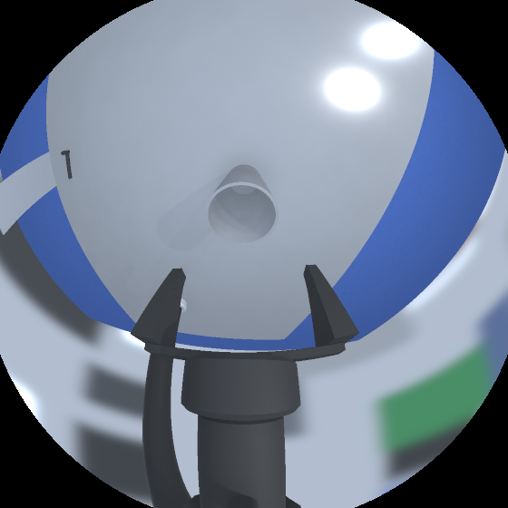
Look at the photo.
lateral offset of pixel column 172, row 217 from the gripper fingers? No need to be exact.
Left 14 cm.
lateral offset of pixel column 87, row 203 from the gripper fingers? No need to be exact.
Left 35 cm.
lateral offset of pixel column 268, row 150 from the gripper fingers? No need to be exact.
Right 3 cm.
distance camera pixel column 268, row 150
No need to be exact.
Roughly 21 cm.
would 26 cm of forward travel leave the gripper short of pixel column 87, row 203
Return a boolean.
False
What distance along the pointing axis separates the jaws from pixel column 172, row 217? No need to be exact.
Roughly 16 cm.
